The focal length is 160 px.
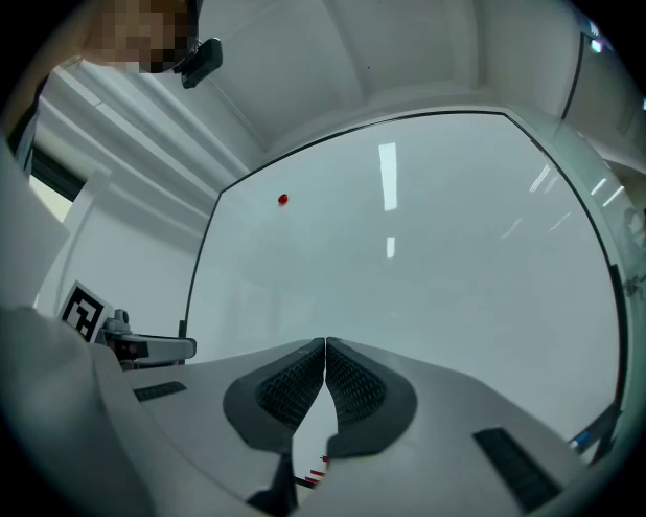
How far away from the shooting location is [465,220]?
0.210 meters

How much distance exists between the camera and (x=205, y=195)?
1.015m

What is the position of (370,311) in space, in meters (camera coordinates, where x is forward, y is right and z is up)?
(0.228, 0.072, -0.081)

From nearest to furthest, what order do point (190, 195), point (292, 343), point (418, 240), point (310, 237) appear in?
point (418, 240) → point (292, 343) → point (310, 237) → point (190, 195)

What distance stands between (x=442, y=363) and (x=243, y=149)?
2.131m

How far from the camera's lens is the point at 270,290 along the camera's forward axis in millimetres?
319

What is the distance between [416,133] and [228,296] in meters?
0.664

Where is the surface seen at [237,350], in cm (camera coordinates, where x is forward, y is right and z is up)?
(30.0, -19.0, -20.4)

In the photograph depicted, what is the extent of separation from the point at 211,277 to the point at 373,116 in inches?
78.78

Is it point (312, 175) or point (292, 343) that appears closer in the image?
point (292, 343)

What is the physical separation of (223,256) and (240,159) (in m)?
1.515

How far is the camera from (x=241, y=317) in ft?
1.071

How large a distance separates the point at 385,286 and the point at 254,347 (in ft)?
0.916

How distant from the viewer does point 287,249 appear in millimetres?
339

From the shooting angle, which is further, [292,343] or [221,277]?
[221,277]

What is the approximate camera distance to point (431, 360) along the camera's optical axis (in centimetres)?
16.8

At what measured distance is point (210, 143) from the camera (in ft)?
2.166

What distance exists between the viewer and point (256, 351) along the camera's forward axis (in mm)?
281

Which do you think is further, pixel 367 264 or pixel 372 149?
pixel 372 149

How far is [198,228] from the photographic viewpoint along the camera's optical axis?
3.456 feet

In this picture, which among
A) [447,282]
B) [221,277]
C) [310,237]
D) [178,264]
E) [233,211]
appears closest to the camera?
[447,282]

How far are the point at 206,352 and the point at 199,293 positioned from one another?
193 mm

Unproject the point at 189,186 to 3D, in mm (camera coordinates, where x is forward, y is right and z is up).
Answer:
(910, -989, 528)
